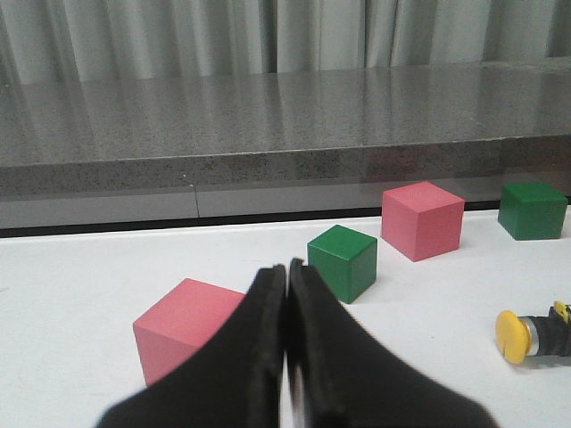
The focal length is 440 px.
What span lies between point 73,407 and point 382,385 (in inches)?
12.97

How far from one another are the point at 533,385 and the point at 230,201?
36.8 centimetres

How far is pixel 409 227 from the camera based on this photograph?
458 mm

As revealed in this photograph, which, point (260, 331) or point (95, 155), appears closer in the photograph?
point (260, 331)

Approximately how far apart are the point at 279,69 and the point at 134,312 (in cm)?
83.1

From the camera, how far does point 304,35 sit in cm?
111.6

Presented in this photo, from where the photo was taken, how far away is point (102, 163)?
0.521 m

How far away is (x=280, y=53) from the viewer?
1.099 metres

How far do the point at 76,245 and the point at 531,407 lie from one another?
49.0 centimetres

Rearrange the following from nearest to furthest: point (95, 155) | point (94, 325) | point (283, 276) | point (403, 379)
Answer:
1. point (403, 379)
2. point (283, 276)
3. point (94, 325)
4. point (95, 155)

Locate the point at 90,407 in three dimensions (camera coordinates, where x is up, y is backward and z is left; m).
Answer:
(-0.153, -0.317, 0.141)

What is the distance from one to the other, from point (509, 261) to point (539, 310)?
77 millimetres

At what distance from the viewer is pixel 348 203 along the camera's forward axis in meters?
0.558

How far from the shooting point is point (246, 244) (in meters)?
0.514

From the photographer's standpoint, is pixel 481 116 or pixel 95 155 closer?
pixel 95 155

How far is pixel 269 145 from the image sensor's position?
1.771ft

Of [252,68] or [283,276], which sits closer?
[283,276]

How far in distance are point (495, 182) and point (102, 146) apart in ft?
1.647

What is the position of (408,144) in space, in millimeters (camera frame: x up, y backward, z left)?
(58, -519, -144)

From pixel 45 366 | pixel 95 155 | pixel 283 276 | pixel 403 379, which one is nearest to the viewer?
pixel 403 379

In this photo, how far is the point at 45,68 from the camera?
1.118 m

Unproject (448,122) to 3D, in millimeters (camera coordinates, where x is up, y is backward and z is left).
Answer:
(97, -595, -219)

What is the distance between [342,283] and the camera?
1.312 ft
